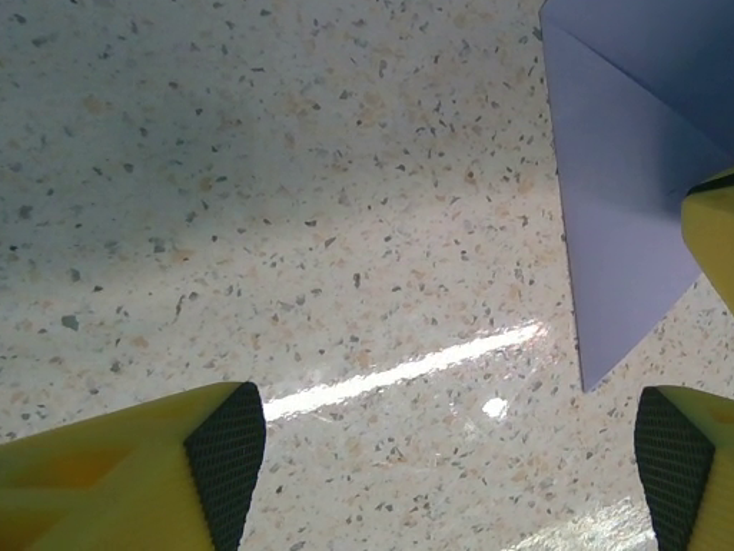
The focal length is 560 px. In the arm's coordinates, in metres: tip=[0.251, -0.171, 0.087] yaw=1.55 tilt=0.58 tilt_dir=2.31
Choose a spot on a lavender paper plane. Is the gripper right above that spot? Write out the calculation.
Lavender paper plane: at (718, 25)
Spot straight below the gripper: (336, 302)
Offset right in the image ≈ 0.128 m
Offset up in the image ≈ 0.088 m
Image right, in the arm's axes = (cos(yaw), sin(yaw)) = (cos(1.55), sin(1.55)) = (0.021, 1.000)
Image up, in the arm's axes = (-sin(yaw), cos(yaw)) = (-1.000, 0.021)
Move = offset right × image right + offset up × image up = 0.128 × (0.021, 1.000) + 0.088 × (-1.000, 0.021) = (-0.085, 0.130) m
Target = tip + move = (0.251, -0.171) + (-0.085, 0.130) = (0.166, -0.041) m
Distance to move = √((-0.085)² + 0.130²) = 0.155 m
Lined up (within 0.02 m)? 0.155 ≥ 0.02, so no
